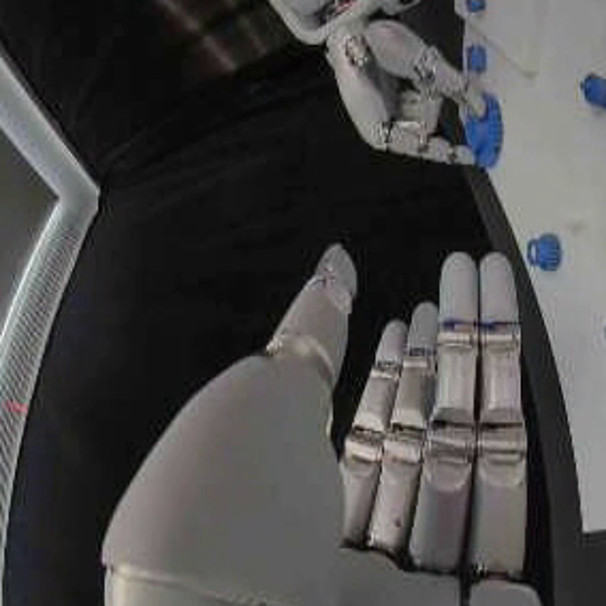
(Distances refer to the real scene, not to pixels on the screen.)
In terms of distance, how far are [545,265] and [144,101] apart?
1.617 metres

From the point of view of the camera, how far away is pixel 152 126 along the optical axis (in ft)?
4.347

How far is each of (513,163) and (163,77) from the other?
1478 mm

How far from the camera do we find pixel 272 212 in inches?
34.75

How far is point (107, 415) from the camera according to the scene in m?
0.728

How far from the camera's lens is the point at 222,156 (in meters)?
1.151

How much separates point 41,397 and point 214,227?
90.9 centimetres

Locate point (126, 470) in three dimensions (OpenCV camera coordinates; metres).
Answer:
(-0.461, 0.326, 0.624)

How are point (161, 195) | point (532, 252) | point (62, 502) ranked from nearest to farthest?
1. point (532, 252)
2. point (62, 502)
3. point (161, 195)

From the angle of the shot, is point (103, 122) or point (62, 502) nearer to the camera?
point (62, 502)

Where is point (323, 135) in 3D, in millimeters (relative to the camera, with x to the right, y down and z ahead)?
(70, -481, 1009)

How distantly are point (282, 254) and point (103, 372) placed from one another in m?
0.649

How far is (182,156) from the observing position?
1.296 m

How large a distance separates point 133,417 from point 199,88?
1.182 m

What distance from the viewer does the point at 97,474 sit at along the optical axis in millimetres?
645

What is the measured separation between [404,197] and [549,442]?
701 mm

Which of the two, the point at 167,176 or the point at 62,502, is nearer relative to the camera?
the point at 62,502

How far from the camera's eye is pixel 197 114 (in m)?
1.315

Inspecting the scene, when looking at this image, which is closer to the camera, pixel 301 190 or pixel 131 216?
pixel 301 190

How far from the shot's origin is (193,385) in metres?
0.679

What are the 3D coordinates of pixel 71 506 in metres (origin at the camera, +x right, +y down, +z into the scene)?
(-0.707, 0.448, 0.622)

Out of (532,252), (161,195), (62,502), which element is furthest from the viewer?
(161,195)

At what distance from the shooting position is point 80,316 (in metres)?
1.018
